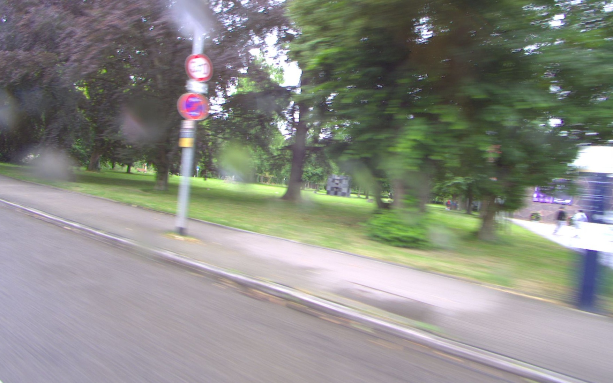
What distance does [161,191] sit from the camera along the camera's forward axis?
1833 cm

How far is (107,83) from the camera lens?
62.4ft

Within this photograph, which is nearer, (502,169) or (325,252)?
(325,252)

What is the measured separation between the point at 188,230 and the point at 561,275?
896cm

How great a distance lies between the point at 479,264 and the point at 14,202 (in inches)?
535

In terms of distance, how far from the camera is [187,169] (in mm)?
30529

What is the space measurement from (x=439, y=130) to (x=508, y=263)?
11.5 ft

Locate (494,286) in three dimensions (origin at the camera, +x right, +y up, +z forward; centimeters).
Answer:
(343, -167, 613)

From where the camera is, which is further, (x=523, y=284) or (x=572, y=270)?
(x=572, y=270)

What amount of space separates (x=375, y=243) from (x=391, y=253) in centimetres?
101

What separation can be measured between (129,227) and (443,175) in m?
12.0

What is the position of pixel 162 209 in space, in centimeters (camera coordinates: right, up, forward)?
(-489, -60, 1192)

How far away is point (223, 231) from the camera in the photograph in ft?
30.9

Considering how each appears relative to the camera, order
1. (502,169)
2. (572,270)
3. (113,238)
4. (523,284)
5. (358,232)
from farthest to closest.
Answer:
1. (502,169)
2. (358,232)
3. (572,270)
4. (113,238)
5. (523,284)

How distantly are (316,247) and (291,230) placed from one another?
1.91 m

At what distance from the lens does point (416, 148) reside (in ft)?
28.7

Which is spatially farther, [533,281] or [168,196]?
[168,196]

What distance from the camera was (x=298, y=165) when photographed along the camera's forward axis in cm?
2299

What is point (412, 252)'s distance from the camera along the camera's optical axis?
27.6 ft

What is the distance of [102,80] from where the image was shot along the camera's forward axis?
17081 millimetres

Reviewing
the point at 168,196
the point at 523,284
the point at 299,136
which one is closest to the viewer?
the point at 523,284

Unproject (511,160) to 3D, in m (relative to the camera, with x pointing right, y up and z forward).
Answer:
(6.72, 0.96, 11.04)

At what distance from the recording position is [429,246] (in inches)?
342
